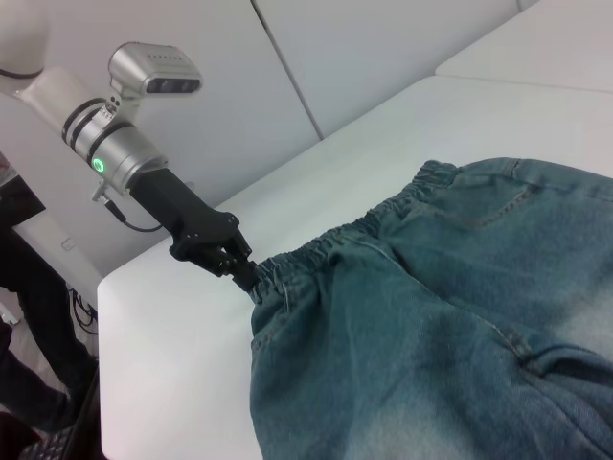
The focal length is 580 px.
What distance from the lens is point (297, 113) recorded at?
2.863 ft

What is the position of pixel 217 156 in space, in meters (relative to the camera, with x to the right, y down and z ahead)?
(-0.140, -0.110, 0.855)

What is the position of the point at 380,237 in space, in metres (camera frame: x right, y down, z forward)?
(0.066, 0.006, 0.569)

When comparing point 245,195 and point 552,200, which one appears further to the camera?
point 245,195

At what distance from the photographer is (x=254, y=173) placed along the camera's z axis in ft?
2.909

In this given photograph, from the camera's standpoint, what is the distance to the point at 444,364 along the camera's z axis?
1.331 feet

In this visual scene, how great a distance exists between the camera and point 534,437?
34.1cm

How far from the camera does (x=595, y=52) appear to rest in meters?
0.705

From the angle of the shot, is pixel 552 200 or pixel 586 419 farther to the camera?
pixel 552 200

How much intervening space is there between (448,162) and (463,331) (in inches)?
10.90

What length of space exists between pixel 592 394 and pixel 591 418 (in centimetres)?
1.9

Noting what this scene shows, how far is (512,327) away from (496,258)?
0.250 feet

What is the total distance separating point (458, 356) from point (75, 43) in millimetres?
599

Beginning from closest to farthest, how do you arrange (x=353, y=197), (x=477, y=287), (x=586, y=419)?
(x=586, y=419)
(x=477, y=287)
(x=353, y=197)

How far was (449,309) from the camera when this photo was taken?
44.2cm

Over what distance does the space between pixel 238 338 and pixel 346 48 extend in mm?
498

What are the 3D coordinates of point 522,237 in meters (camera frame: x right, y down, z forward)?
(0.173, 0.005, 0.481)

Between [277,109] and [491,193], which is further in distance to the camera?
[277,109]

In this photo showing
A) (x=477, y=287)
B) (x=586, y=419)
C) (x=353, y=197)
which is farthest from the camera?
(x=353, y=197)

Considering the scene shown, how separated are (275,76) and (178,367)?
454 millimetres

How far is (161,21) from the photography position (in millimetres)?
754

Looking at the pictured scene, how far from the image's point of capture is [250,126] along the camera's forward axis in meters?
0.854

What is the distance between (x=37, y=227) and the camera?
59.56 inches
